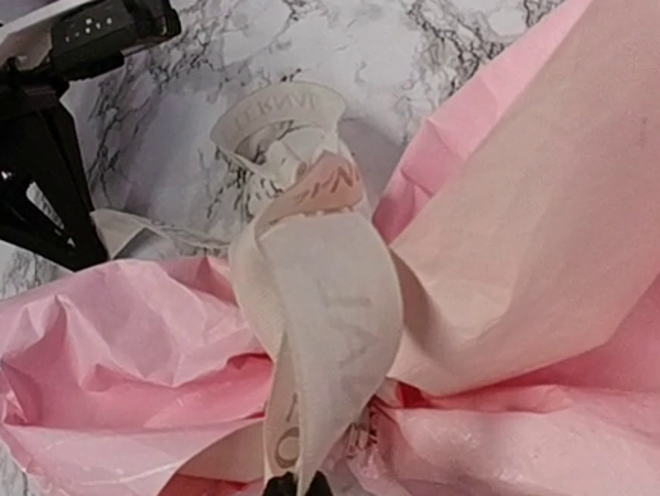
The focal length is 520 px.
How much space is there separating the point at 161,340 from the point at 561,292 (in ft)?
0.317

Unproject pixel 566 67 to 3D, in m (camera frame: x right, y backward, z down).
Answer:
(0.033, -0.065, -0.025)

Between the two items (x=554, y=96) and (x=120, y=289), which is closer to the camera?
(x=554, y=96)

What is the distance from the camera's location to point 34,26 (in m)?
0.181

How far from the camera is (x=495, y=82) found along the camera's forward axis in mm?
193

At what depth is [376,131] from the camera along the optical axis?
254 mm

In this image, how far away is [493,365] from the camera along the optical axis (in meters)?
0.109

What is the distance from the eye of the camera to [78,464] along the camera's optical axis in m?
0.101

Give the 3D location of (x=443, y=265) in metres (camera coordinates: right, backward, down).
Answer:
(0.021, -0.096, 0.003)

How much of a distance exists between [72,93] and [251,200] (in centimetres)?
21.7

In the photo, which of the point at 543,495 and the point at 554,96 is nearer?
the point at 554,96

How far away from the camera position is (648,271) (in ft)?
0.323

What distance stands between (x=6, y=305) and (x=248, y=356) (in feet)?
0.246

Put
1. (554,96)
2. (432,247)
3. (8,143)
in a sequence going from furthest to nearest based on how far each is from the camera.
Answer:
(8,143)
(432,247)
(554,96)

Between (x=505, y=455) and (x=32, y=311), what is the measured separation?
126 millimetres

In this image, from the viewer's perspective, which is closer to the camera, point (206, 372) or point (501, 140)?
point (501, 140)

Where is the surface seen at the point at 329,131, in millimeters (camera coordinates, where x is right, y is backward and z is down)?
(0, -259, -58)

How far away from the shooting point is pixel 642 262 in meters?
0.095

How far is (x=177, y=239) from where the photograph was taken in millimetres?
240

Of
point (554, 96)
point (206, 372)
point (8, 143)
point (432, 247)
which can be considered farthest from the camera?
point (8, 143)

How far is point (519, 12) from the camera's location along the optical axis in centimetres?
29.0

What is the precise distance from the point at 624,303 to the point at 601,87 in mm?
57

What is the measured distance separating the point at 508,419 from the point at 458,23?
0.842 feet
